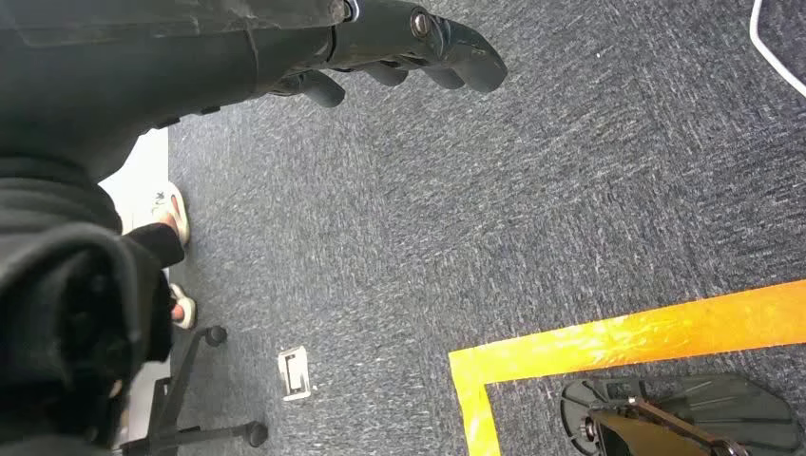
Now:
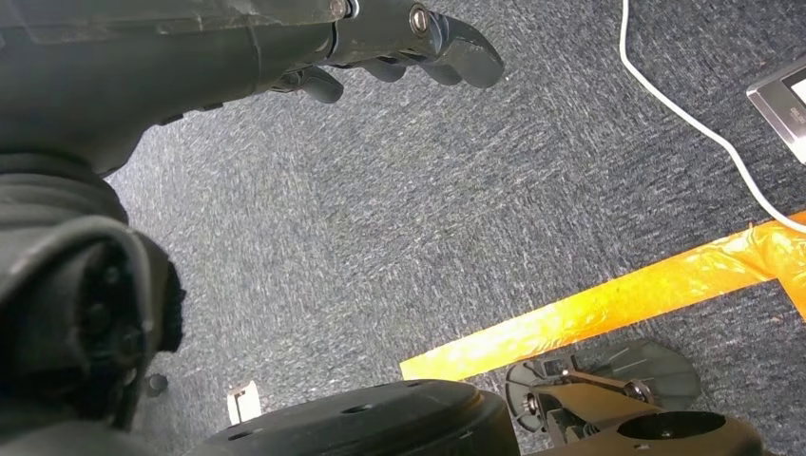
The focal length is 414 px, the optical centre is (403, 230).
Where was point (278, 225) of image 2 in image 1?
[336, 197]
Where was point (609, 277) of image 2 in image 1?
[698, 296]
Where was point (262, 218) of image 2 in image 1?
[321, 187]
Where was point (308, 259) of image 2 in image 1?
[363, 235]
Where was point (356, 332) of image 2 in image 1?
[406, 314]
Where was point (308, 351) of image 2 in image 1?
[357, 326]
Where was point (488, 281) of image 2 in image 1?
[552, 281]
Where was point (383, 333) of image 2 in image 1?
[433, 320]
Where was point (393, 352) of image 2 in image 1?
[442, 341]
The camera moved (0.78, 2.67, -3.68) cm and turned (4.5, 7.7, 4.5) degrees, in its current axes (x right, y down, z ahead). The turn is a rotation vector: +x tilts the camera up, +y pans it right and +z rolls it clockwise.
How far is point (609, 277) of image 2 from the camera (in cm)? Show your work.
Match in image 1: (698, 296)
Lens distortion: small
With the camera's turn undone = (698, 296) rotated by (-4.5, -7.7, -4.5) degrees = (629, 303)
Disparity in y = 303 - 277 = 26 px
Pixels from centre = 303 - 230 = 73 px
Depth = (focal length * move down - pixels from centre * move ahead) / disparity = (414 * 2.67 - 73 * (-3.68)) / 26 = (1105.38 - (-268.64)) / 26 = 1374.02 / 26 = 52.8 cm
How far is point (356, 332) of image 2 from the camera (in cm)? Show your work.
Match in image 1: (406, 314)
Lens distortion: small
With the camera's turn undone = (406, 314) rotated by (-4.5, -7.7, -4.5) degrees = (358, 351)
Disparity in y = 351 - 332 = 19 px
Pixels from centre = 351 - 230 = 121 px
Depth = (focal length * move down - pixels from centre * move ahead) / disparity = (414 * 2.67 - 121 * (-3.68)) / 19 = (1105.38 - (-445.28)) / 19 = 1550.66 / 19 = 81.6 cm
